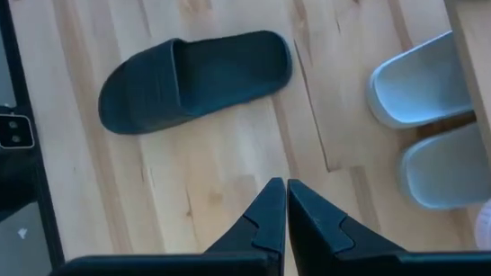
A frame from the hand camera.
Determine whether the loose slide @ [193, 77] is narrower than 5cm. Write 1 for yes and 0 for no. 0
